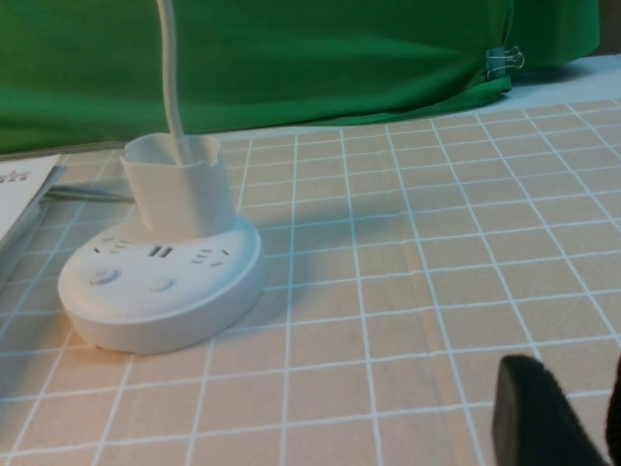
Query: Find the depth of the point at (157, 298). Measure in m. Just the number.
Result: 0.364
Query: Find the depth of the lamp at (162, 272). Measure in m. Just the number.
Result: 0.385
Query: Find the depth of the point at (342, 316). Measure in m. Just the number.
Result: 0.376
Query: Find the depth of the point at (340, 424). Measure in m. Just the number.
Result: 0.307
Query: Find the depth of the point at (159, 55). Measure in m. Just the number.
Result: 0.599
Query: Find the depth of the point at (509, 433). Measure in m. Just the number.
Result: 0.100
